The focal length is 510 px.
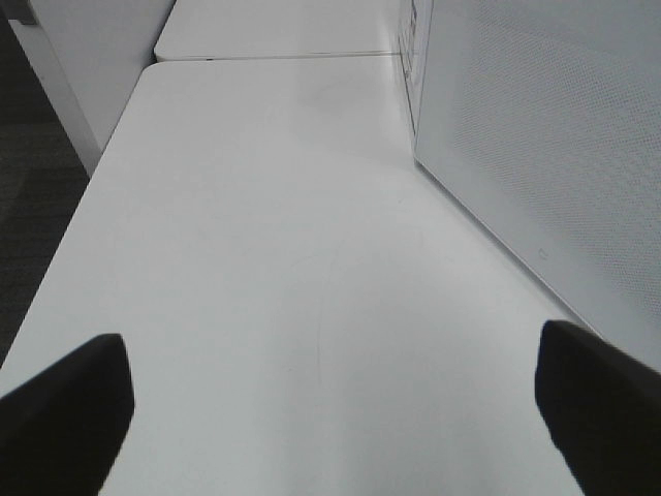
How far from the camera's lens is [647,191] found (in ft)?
0.983

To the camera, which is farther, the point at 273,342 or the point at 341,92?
the point at 341,92

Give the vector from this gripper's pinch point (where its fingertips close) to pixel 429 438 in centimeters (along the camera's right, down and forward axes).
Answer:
(6.8, 11.2, 22.4)

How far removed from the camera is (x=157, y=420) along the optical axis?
364mm

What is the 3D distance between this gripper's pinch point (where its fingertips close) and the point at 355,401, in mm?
262

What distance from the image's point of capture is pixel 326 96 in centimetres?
62.5

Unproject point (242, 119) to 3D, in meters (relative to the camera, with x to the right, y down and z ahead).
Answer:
(-0.102, -0.125, 0.603)

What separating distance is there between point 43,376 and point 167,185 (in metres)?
0.454

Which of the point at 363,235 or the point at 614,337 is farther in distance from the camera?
the point at 363,235

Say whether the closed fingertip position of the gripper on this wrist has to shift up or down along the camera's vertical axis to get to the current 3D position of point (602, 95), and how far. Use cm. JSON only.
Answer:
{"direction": "up", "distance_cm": 10.8}

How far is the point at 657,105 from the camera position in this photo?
0.901 ft

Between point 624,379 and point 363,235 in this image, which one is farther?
point 363,235

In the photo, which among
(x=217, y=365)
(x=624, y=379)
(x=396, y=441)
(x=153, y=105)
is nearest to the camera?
(x=624, y=379)

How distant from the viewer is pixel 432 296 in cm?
42.2

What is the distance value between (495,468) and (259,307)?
0.208 m

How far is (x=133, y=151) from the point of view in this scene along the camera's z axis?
0.571 m

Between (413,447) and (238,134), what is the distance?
0.384m

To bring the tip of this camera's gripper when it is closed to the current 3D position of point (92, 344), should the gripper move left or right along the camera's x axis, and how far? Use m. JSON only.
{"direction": "left", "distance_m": 0.050}

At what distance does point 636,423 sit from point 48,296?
46.3cm

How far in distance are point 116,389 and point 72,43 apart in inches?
19.54

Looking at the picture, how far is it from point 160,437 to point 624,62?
37.2cm

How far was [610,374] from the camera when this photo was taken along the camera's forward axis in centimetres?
9.3

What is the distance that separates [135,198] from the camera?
0.519 meters

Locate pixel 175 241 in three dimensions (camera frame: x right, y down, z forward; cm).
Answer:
(-14.3, 1.5, 47.7)

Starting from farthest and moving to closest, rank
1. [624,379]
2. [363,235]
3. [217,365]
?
[363,235], [217,365], [624,379]

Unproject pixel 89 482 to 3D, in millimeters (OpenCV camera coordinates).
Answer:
(-47, 51, 102)

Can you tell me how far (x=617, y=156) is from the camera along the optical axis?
1.015 ft
